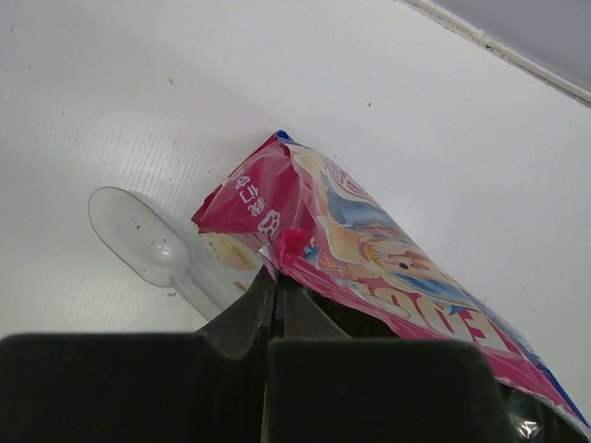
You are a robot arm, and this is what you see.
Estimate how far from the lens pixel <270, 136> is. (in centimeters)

42.7

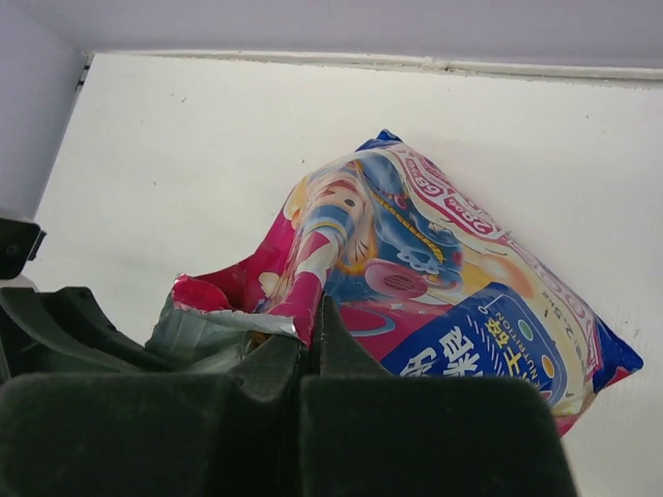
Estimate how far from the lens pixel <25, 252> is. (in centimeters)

27.2

